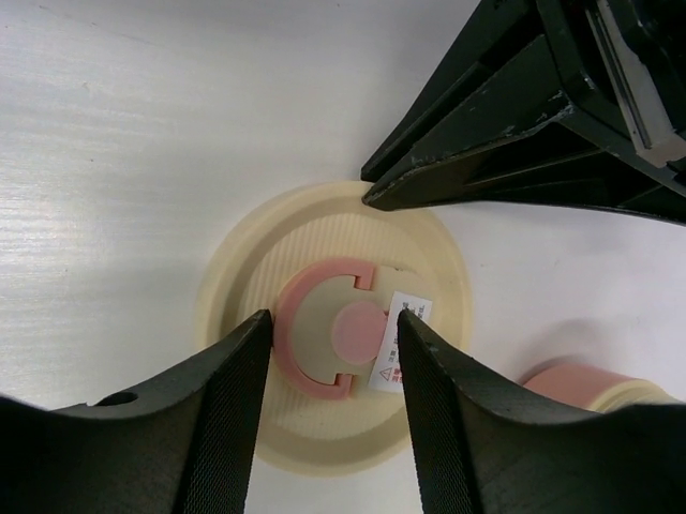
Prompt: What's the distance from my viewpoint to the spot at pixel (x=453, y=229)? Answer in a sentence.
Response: From the viewpoint of this photo, the spot at pixel (x=453, y=229) is 201 mm away.

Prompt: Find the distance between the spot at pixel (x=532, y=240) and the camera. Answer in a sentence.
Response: From where the picture was taken, the spot at pixel (x=532, y=240) is about 225 mm away.

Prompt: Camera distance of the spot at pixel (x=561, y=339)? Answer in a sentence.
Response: The spot at pixel (x=561, y=339) appears at a camera distance of 242 mm.

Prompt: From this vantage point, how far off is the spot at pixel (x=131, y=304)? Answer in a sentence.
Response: The spot at pixel (x=131, y=304) lies at roughly 142 mm from the camera.

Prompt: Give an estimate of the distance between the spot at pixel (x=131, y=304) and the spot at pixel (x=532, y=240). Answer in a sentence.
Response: The direct distance between the spot at pixel (x=131, y=304) and the spot at pixel (x=532, y=240) works out to 194 mm.

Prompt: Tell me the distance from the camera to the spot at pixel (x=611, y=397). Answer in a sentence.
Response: From the look of it, the spot at pixel (x=611, y=397) is 194 mm from the camera.

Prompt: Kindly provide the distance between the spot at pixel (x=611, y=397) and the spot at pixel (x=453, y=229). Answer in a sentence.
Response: A straight line from the spot at pixel (x=611, y=397) to the spot at pixel (x=453, y=229) would be 107 mm long.

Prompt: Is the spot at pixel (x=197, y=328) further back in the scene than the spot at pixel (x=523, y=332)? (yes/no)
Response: no

